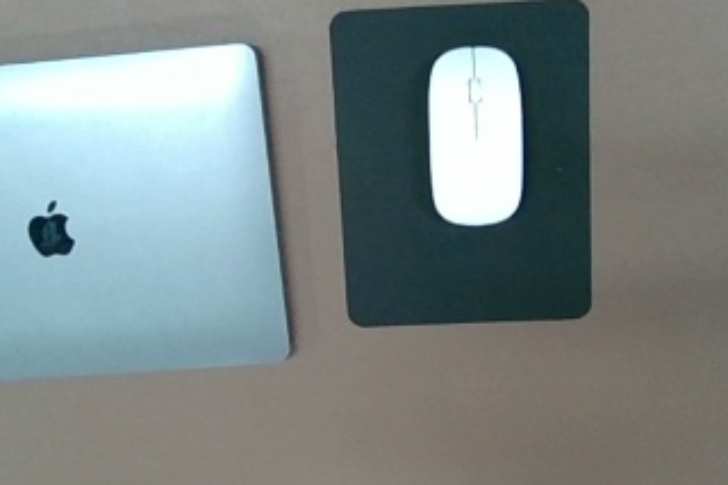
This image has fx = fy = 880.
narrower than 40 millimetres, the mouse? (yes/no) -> No.
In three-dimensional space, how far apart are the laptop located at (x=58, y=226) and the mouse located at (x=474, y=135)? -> 282 millimetres.
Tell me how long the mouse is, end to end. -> 115 millimetres.
